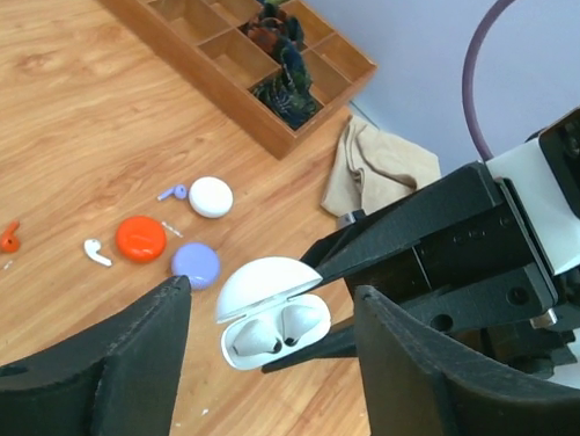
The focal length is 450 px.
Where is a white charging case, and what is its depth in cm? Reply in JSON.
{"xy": [268, 285], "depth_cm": 17.5}
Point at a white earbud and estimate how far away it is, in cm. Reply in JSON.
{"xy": [257, 338], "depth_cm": 17.9}
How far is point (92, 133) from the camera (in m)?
0.50
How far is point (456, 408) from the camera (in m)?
0.07
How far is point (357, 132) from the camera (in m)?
0.65
